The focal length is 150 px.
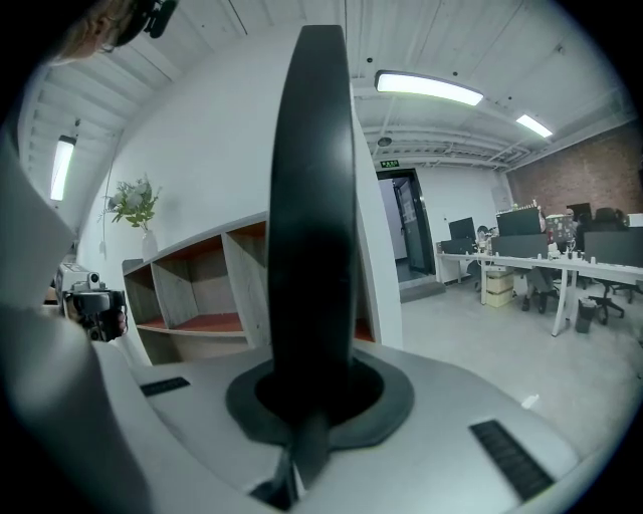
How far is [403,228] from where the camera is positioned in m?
3.324

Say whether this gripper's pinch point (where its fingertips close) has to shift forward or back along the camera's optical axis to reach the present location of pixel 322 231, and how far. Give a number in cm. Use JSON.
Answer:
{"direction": "back", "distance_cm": 5.6}

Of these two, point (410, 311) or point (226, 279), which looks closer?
point (226, 279)

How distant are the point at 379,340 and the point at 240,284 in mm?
290

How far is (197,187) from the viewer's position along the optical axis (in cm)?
40.6

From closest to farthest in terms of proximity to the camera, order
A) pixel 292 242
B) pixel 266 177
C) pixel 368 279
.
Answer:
1. pixel 292 242
2. pixel 368 279
3. pixel 266 177

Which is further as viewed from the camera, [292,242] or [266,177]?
[266,177]

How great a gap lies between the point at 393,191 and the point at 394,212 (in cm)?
52.9

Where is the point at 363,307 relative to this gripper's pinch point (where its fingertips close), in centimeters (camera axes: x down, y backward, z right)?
(7.1, -25.1, 10.6)

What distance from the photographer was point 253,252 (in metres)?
0.355

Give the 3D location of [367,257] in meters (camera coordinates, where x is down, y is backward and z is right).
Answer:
(0.000, -0.243, 0.072)

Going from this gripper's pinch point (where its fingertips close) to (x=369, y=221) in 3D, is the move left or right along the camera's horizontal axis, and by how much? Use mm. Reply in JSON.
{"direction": "right", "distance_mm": 120}

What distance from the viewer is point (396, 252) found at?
11.105 ft

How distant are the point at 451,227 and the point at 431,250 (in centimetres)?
63.9

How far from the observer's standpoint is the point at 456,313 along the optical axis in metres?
1.720

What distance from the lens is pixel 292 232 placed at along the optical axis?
0.162 ft

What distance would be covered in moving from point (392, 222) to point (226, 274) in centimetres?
363.8

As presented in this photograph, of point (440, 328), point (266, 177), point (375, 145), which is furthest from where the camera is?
point (375, 145)

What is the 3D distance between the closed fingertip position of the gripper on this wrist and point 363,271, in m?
0.179

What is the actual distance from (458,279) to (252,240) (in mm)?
3678

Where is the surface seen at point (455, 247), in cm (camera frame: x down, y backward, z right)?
(-16.9, -208.1, 223.3)

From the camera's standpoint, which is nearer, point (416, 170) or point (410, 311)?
point (410, 311)

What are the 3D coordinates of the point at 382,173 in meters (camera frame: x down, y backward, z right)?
(-1.770, -2.829, 1.241)

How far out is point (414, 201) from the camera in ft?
9.299

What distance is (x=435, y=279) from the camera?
2692mm

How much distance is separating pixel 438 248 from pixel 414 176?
1.576 meters

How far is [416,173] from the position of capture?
8.716ft
